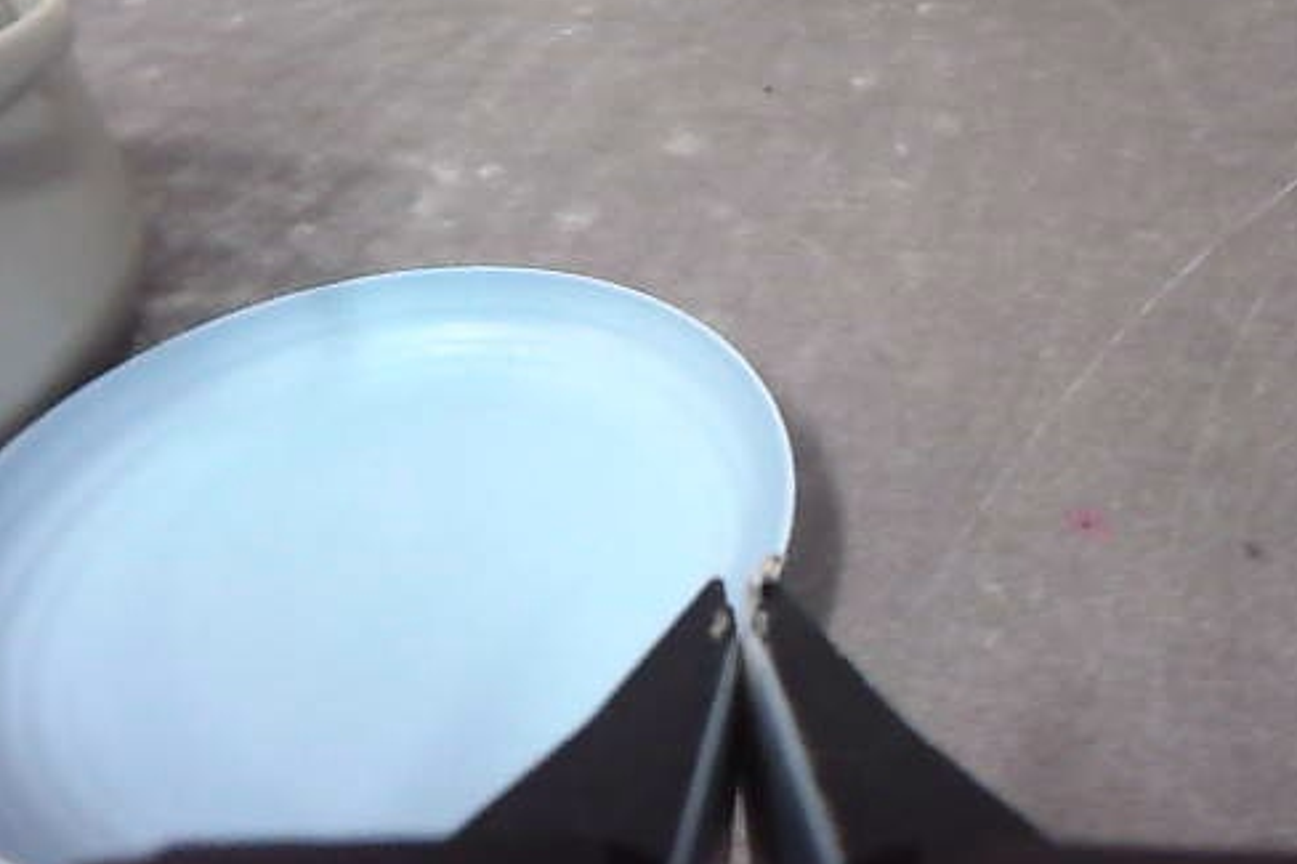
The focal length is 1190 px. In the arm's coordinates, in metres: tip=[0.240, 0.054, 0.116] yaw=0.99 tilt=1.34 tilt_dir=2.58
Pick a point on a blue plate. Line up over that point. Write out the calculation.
Blue plate: pixel (304, 580)
Spot straight below the gripper: below the image
Gap right in the image ≈ -0.111 m
Gap up in the image ≈ 0.118 m
Image right, in the arm's axes = (cos(yaw), sin(yaw)) = (cos(0.99), sin(0.99)) = (0.549, 0.836)
Image up, in the arm's axes = (-sin(yaw), cos(yaw)) = (-0.836, 0.549)
Move = gap right * image right + gap up * image up = -0.111 * (0.549, 0.836) + 0.118 * (-0.836, 0.549) = (-0.160, -0.028) m
Target = tip + move = (0.240, 0.054) + (-0.160, -0.028) = (0.080, 0.026) m
Length of the move = sqrt((-0.160)^2 + (-0.028)^2) = 0.162 m
Lined up already (within 0.02 m)? 0.162 >= 0.02, so no
